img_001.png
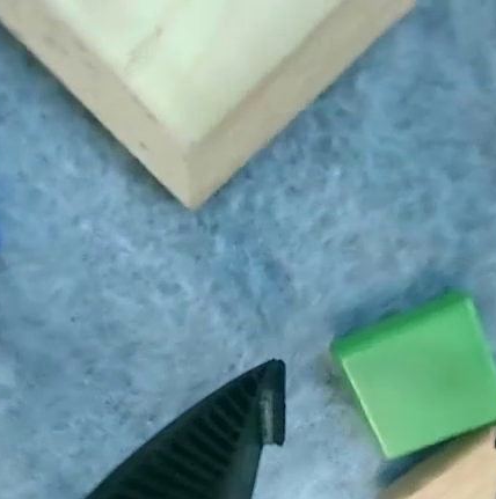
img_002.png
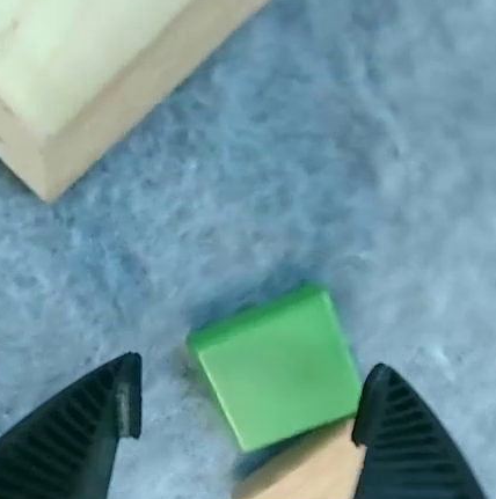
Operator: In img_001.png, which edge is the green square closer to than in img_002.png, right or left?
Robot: right
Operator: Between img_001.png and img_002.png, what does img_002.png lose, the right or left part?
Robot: left
